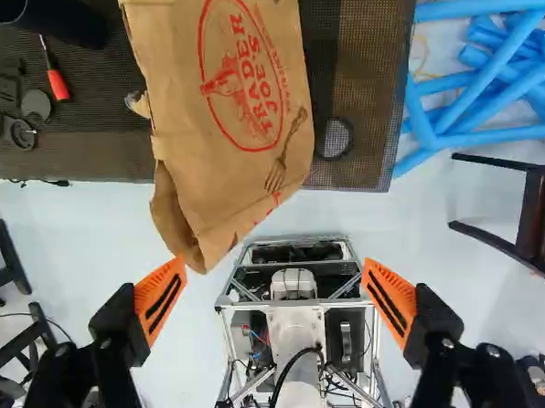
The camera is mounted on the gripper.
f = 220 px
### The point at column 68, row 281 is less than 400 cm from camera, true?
Yes.

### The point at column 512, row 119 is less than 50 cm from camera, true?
No.

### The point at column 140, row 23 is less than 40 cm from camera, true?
Yes.

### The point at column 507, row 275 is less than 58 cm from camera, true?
No.

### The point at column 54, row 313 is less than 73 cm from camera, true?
No.

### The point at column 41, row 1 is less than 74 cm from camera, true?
Yes.

